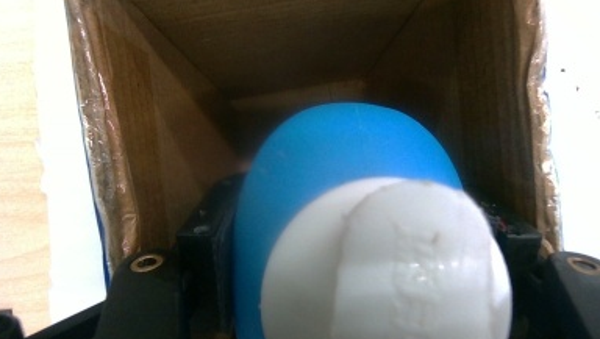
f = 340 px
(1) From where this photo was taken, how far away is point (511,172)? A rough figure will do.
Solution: Estimated at 8 cm.
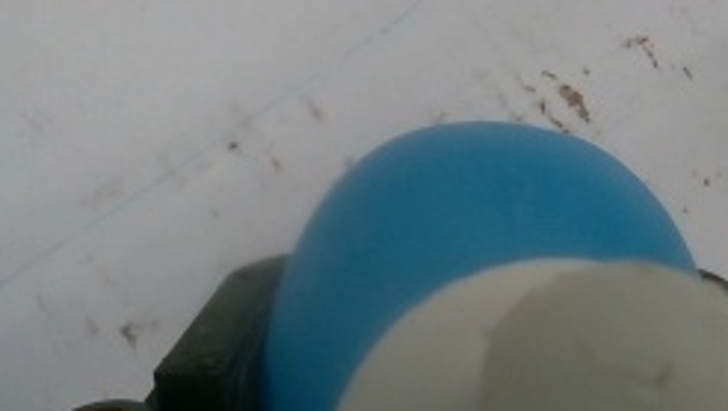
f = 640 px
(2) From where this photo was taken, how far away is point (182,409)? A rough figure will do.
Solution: Estimated at 7 cm.
